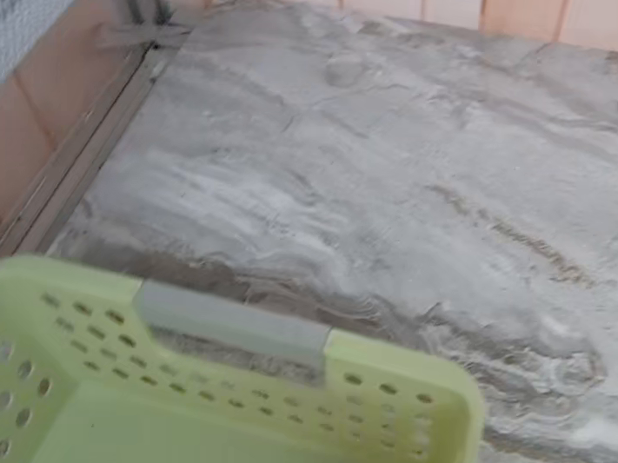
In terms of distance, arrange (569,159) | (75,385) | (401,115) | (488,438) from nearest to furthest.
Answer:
(488,438)
(75,385)
(569,159)
(401,115)

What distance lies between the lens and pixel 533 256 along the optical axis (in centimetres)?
34.1

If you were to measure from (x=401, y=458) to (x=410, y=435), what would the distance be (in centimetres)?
2.4

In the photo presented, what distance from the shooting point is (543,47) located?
468 mm

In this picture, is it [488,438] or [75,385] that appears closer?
[488,438]

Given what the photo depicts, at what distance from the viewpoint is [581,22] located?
18.12 inches

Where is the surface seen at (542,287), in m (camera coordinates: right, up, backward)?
(0.140, -0.031, -0.326)

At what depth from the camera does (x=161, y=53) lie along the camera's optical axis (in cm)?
50.4

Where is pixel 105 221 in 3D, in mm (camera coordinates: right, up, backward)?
(-117, 3, -393)

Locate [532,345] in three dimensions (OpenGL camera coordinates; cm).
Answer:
(12.4, -5.9, -30.3)

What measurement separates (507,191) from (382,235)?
0.090m

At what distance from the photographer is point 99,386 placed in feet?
1.038

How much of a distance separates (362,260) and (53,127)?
269 millimetres

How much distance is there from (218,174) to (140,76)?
0.413ft

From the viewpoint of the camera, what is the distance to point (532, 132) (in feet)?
1.338

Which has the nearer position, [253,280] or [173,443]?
[173,443]

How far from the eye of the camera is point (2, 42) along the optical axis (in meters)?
0.269

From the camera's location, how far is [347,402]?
0.242 meters

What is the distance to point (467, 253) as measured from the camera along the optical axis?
34.8 cm

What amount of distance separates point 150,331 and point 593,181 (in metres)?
0.290

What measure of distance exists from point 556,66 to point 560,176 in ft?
0.388

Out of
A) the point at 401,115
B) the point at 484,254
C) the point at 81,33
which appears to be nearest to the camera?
the point at 484,254

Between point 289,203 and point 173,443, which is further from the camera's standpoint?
point 289,203
